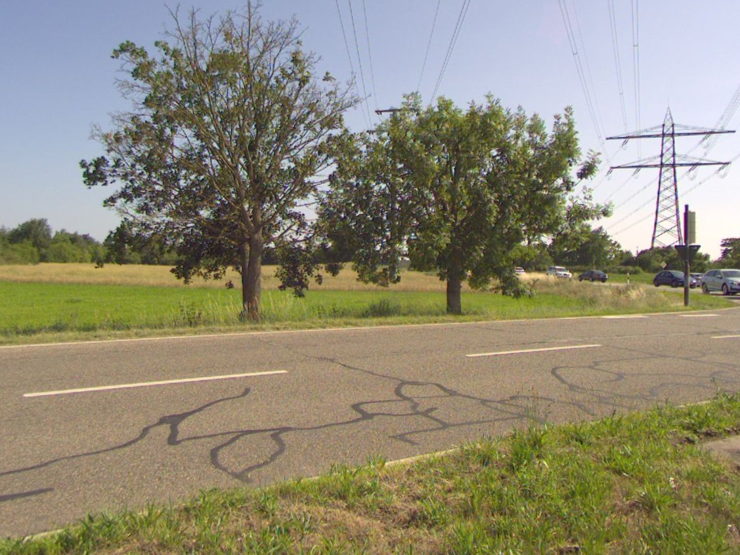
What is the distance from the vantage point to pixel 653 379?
7.87 m

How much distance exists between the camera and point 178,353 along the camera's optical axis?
27.6 ft

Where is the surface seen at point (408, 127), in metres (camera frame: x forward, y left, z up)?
(16.55, -0.96, 3.66)

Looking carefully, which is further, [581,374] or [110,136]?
[110,136]

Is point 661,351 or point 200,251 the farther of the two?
point 200,251

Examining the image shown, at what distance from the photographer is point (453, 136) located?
17.3 meters

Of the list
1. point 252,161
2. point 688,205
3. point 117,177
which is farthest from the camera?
point 688,205

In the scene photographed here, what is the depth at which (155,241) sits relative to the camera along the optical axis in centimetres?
1290

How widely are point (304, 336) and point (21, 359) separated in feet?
13.8

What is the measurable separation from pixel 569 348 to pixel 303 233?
7245 mm

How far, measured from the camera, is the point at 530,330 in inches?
483

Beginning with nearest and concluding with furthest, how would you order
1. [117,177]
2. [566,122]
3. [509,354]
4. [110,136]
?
[509,354], [110,136], [117,177], [566,122]

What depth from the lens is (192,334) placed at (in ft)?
33.1

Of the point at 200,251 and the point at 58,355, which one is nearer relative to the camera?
the point at 58,355

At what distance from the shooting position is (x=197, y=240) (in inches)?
626

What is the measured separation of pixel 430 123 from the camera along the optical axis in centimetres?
1602

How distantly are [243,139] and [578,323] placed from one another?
8042mm

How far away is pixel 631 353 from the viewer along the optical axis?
9.88m

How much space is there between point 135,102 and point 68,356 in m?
5.78

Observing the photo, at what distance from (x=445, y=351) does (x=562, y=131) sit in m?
9.84

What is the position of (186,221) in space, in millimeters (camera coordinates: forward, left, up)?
(15335, 4481, 1313)

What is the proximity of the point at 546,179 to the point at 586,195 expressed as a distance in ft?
3.92

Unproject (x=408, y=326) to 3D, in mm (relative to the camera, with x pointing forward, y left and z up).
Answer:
(12127, -687, -869)
